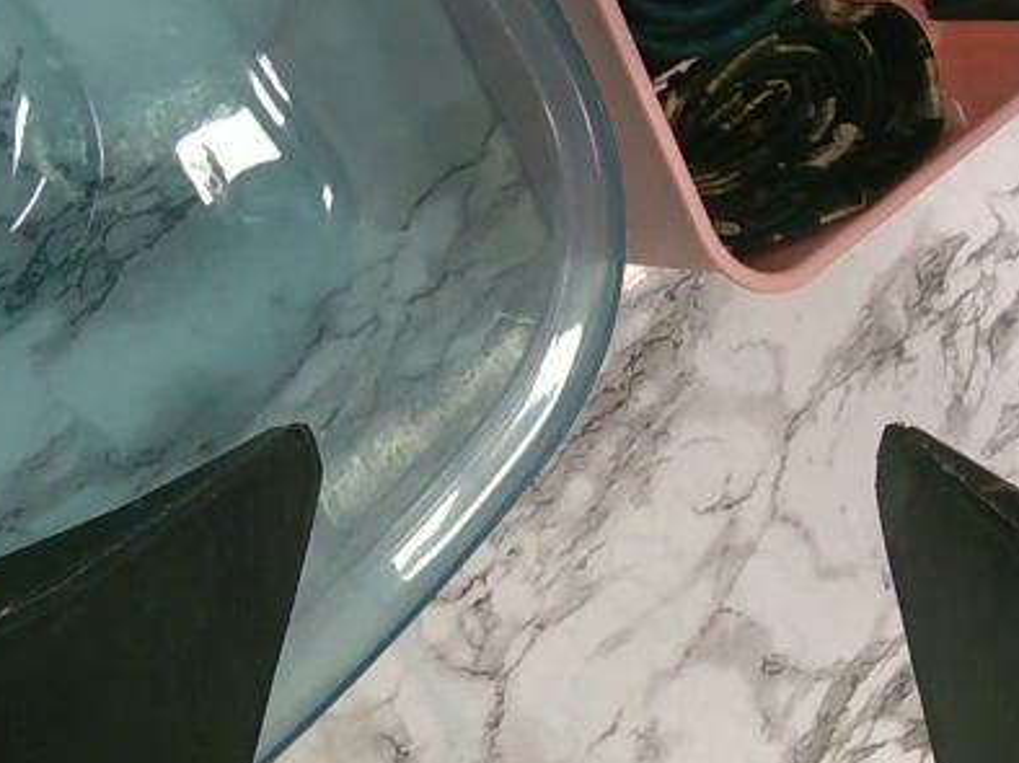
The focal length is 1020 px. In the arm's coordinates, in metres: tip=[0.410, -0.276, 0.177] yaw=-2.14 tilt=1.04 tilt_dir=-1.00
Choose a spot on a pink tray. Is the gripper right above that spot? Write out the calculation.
Pink tray: at (997, 63)
Where the gripper would land: (277, 402)
Offset right in the image ≈ 0.232 m
Offset up in the image ≈ 0.115 m
Image right, in the arm's axes = (cos(yaw), sin(yaw)) = (cos(-2.14), sin(-2.14)) = (-0.539, -0.842)
Image up, in the arm's axes = (-sin(yaw), cos(yaw)) = (0.842, -0.539)
Move = offset right × image right + offset up × image up = 0.232 × (-0.539, -0.842) + 0.115 × (0.842, -0.539) = (-0.028, -0.257) m
New position = tip + move = (0.410, -0.276) + (-0.028, -0.257) = (0.382, -0.533) m
Length of the move = √((-0.028)² + (-0.257)²) = 0.259 m
Lined up (within 0.02 m)? 0.259 ≥ 0.02, so no
